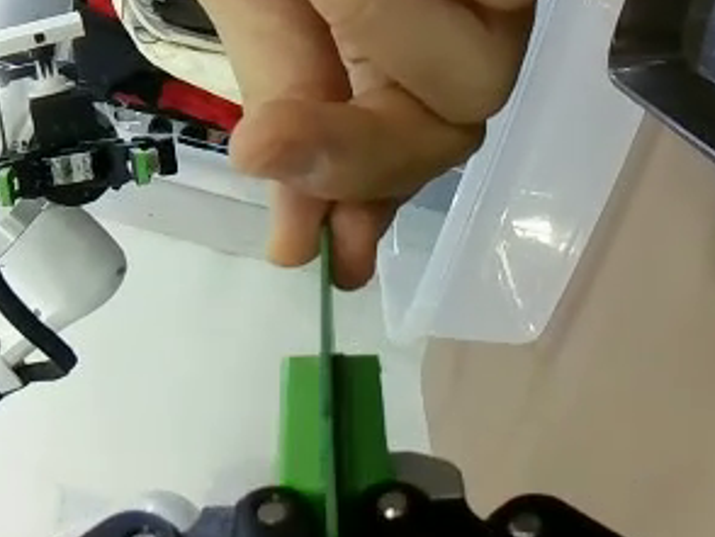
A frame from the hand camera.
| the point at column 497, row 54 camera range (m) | 0.2 |
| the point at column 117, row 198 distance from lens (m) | 1.9 |
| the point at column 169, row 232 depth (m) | 1.9 |
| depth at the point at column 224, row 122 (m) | 2.0 |
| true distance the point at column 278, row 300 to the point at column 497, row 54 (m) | 1.7 |
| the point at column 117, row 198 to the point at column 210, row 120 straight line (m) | 0.3 |
